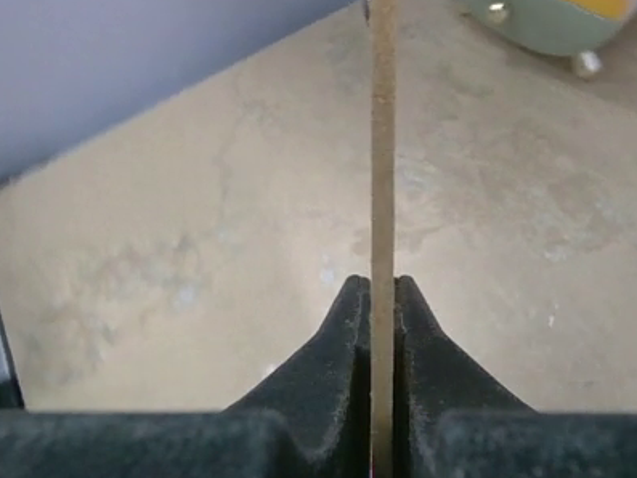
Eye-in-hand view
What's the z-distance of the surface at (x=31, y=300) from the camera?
Roughly 653 mm.
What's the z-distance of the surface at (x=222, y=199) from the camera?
Roughly 653 mm.
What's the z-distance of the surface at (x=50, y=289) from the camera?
Roughly 653 mm.
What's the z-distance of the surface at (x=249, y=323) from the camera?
Roughly 573 mm.
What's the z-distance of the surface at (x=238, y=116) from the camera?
Roughly 710 mm.
